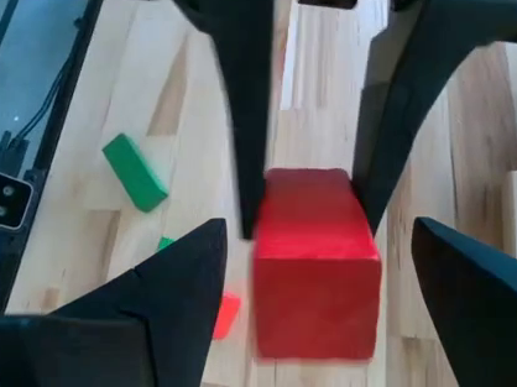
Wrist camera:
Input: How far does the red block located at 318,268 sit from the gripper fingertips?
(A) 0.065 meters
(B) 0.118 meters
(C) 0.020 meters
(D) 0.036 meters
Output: C
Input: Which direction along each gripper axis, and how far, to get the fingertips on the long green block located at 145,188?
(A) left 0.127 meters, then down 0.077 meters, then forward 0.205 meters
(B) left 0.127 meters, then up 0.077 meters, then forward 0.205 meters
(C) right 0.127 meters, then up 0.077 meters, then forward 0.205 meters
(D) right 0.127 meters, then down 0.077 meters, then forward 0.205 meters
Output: A
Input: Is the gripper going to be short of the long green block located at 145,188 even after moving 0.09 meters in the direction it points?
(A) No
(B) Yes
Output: B
